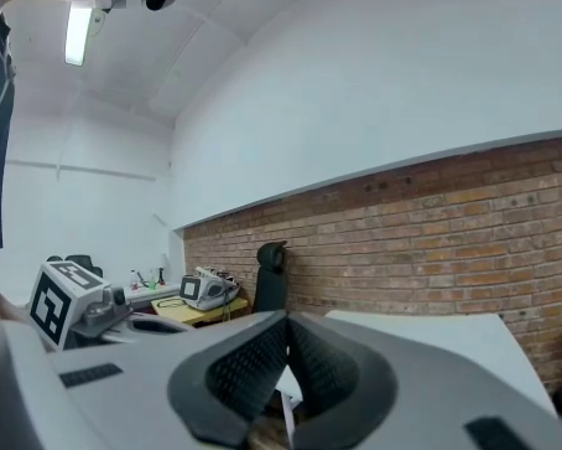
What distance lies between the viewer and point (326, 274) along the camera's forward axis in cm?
101.3

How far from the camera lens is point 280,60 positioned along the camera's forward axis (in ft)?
3.544

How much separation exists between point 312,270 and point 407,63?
1.190m

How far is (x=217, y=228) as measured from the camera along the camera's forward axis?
1.764m

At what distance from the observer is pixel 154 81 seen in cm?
165.1

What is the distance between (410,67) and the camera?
0.576 meters

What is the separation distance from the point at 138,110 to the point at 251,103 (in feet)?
6.694

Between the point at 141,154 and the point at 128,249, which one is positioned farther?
the point at 141,154

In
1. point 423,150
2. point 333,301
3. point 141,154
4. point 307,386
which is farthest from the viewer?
point 141,154

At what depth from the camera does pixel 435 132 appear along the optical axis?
1.793 ft

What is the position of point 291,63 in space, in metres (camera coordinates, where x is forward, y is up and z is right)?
(1.016, 1.074, 0.051)

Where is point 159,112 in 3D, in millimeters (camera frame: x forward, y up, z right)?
(2182, 1574, -1751)

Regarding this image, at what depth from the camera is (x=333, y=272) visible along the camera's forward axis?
98.3 centimetres

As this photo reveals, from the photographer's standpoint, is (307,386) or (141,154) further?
(141,154)

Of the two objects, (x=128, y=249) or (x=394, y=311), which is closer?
(x=394, y=311)

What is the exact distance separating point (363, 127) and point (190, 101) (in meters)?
2.416

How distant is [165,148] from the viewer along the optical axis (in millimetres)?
2328

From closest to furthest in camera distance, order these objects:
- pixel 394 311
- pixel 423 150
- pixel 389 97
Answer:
pixel 423 150 < pixel 389 97 < pixel 394 311

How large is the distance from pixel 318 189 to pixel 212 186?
95.5 centimetres

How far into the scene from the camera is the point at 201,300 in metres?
1.097

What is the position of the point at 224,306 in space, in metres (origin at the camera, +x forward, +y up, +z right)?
(1.225, -0.565, -0.395)

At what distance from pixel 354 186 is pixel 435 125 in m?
0.470

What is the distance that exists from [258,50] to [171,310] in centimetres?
215.8
